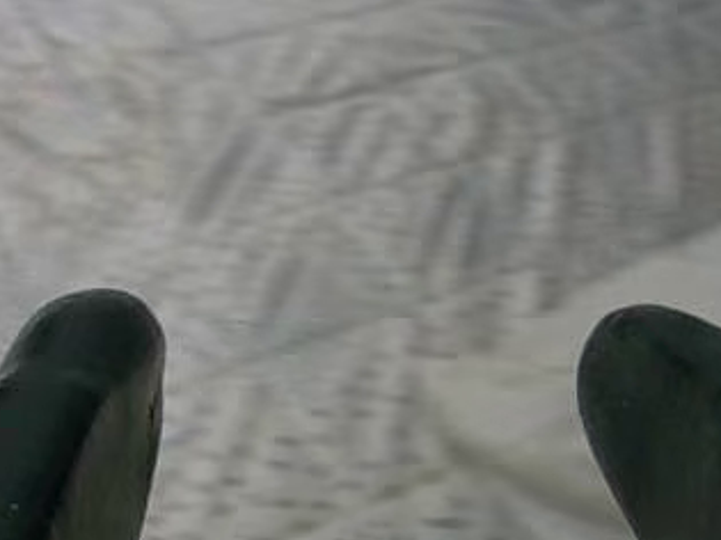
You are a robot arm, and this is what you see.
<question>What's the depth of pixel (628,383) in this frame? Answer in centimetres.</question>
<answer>10.0 cm</answer>
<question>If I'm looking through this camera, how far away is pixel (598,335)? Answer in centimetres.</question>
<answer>10.9 cm</answer>
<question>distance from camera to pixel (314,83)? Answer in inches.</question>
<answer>26.8 in</answer>
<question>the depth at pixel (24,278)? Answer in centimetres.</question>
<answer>52.6 cm</answer>
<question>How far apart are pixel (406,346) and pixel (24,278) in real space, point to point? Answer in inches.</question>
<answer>8.7 in</answer>
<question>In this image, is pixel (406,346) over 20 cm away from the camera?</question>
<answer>Yep</answer>
